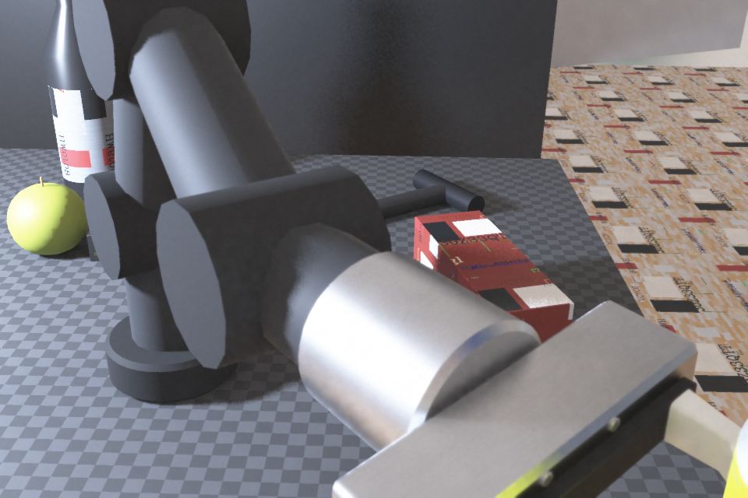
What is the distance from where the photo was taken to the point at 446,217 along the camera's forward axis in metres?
0.775

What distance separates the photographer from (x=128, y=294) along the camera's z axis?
0.616 meters

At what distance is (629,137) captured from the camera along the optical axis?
149.93 inches

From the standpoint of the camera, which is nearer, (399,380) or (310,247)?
(399,380)

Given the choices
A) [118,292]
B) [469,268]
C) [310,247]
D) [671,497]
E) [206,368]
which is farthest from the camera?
[118,292]

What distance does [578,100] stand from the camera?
14.448 ft

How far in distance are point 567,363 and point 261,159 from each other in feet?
0.603

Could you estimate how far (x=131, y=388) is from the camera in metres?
0.616

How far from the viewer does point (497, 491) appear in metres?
0.238

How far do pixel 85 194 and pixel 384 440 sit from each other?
402 mm

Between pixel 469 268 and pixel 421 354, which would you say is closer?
pixel 421 354

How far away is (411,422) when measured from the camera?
0.880ft

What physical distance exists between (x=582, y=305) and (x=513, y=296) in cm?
16.2

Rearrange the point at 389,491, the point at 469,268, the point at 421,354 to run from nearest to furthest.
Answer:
1. the point at 389,491
2. the point at 421,354
3. the point at 469,268

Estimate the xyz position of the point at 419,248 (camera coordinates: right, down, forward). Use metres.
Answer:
(0.044, 0.000, 0.773)

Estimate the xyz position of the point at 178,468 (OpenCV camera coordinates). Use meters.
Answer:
(-0.136, 0.152, 0.552)

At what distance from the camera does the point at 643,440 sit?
27.2 centimetres

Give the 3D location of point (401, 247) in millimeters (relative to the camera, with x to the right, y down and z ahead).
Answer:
(30, -2, 880)

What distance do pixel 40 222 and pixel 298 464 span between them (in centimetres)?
41.8

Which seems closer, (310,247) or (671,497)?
(310,247)

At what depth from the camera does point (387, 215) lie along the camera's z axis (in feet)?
3.078

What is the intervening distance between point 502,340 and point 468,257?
0.419m

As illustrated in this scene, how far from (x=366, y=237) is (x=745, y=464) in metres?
0.211
